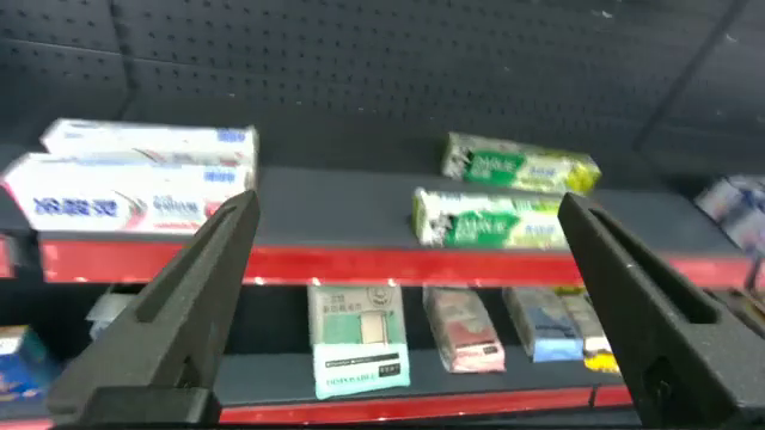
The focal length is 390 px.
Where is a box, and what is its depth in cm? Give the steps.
Position in the image: (495, 161)
Endpoints: (446, 154), (598, 177)
Size in pixels = sqrt((598 - 446)**2 + (177 - 154)**2) = 154 px
Actual size ~ 22.2 cm
Depth = focal length * actual size / size in pixels = 390 * 22.2 / 154 = 56.2 cm
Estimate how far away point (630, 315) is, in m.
0.093
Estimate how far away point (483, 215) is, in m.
0.429
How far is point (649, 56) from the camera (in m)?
0.648
